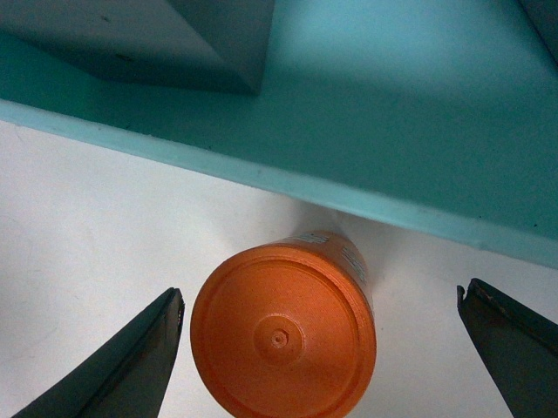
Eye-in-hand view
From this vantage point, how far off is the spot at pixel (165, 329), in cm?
about 8.7 centimetres
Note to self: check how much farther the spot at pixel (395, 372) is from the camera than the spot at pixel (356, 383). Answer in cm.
about 7.5 centimetres
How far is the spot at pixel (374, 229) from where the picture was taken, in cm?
about 15.7 centimetres
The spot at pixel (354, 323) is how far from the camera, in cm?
about 8.1 centimetres
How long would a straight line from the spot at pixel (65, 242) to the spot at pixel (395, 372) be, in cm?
about 18.7 centimetres
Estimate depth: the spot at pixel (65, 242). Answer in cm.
about 19.5 centimetres
